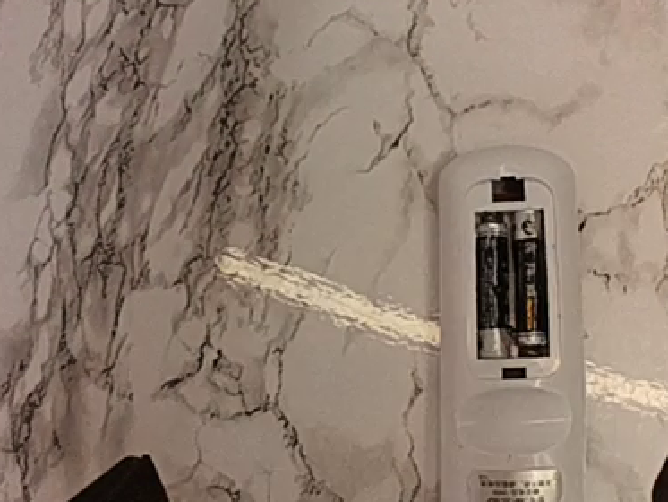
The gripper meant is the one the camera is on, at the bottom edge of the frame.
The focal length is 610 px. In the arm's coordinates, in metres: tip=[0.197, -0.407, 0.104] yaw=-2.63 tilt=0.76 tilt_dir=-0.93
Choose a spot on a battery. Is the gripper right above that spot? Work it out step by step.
Battery: at (529, 219)
Where the gripper would land: (446, 447)
Gap right in the image ≈ 0.028 m
Gap up in the image ≈ 0.069 m
Image right, in the arm's axes = (cos(yaw), sin(yaw)) = (cos(-2.63), sin(-2.63)) = (-0.872, -0.490)
Image up, in the arm's axes = (-sin(yaw), cos(yaw)) = (0.490, -0.872)
Move = gap right × image right + gap up × image up = 0.028 × (-0.872, -0.490) + 0.069 × (0.490, -0.872) = (0.009, -0.074) m
Goal = tip + move = (0.197, -0.407) + (0.009, -0.074) = (0.206, -0.481) m
Distance to move = √(0.009² + (-0.074)²) = 0.075 m
Lined up (within 0.02 m)? 0.075 ≥ 0.02, so no
